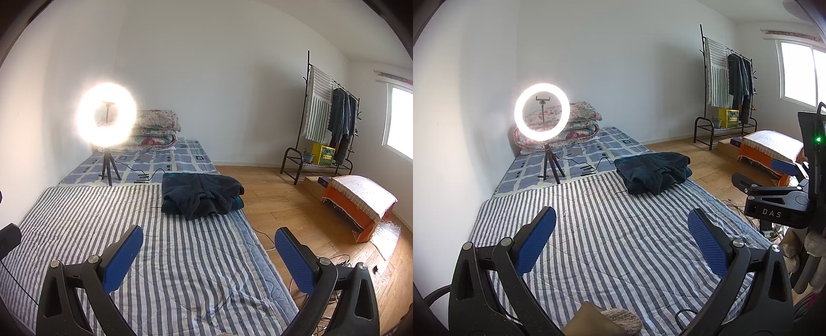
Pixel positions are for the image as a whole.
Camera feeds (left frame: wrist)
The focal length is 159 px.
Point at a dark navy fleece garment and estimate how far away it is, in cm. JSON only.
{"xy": [201, 194], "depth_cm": 57.9}
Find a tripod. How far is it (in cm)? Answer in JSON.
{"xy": [107, 116], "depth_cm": 60.3}
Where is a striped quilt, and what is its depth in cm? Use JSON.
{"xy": [103, 220], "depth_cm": 47.7}
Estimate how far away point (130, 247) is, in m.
0.09
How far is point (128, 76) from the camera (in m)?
1.31
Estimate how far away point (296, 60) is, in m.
1.47
